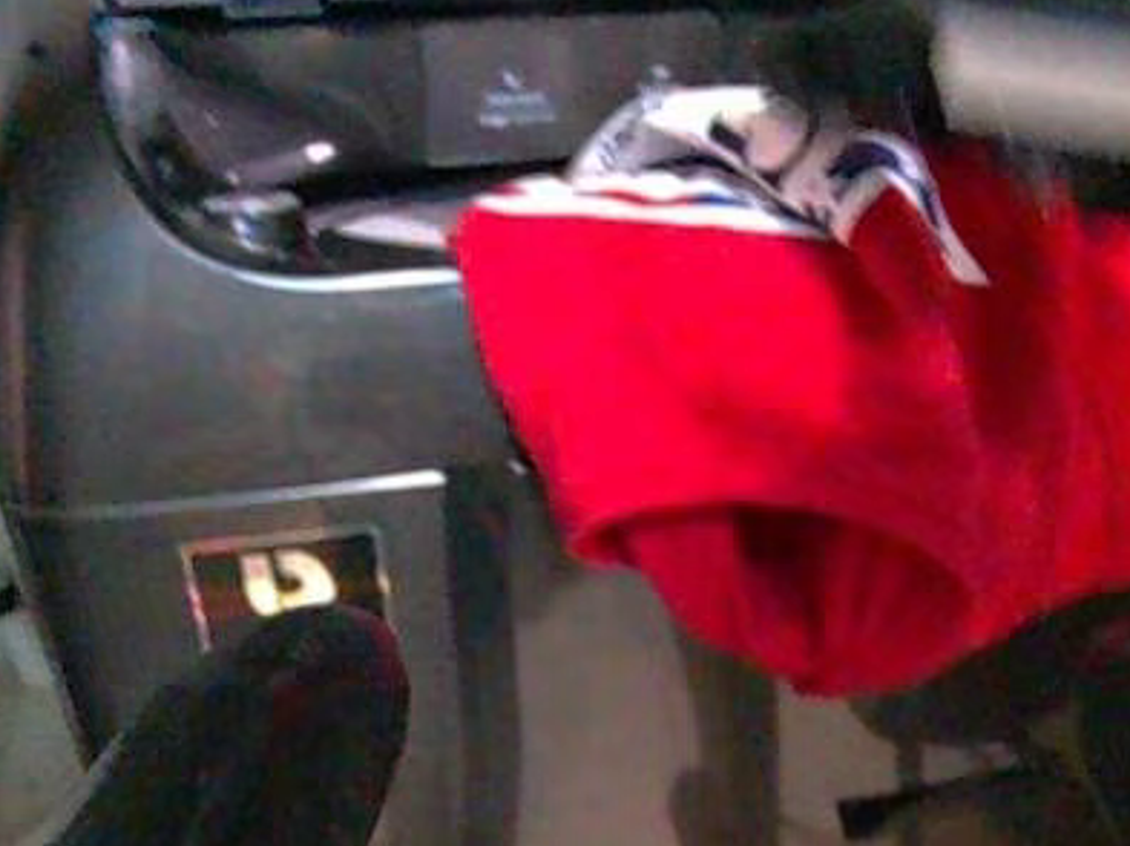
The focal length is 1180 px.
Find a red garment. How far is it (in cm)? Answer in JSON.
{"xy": [872, 447], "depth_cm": 29.2}
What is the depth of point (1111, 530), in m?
0.33
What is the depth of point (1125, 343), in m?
0.33
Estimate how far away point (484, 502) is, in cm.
33.0
